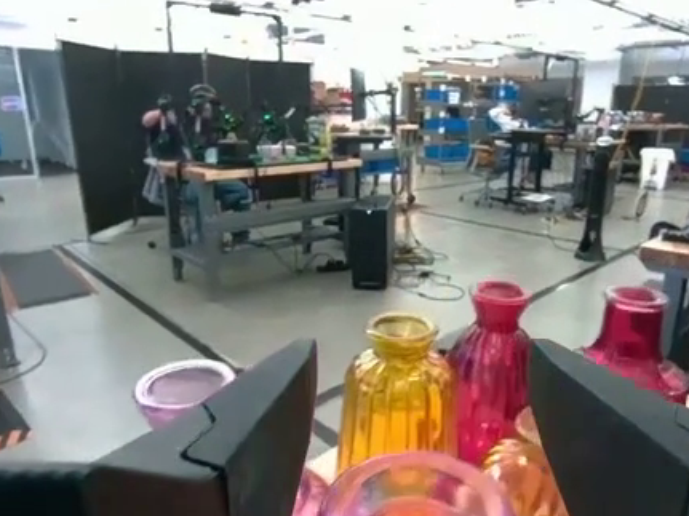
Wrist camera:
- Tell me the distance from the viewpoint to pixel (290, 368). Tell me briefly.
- 0.3 feet from the camera.
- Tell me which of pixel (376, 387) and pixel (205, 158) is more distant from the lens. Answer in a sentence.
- Pixel (205, 158) is further.
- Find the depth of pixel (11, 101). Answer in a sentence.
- It's roughly 19.8 feet from the lens.
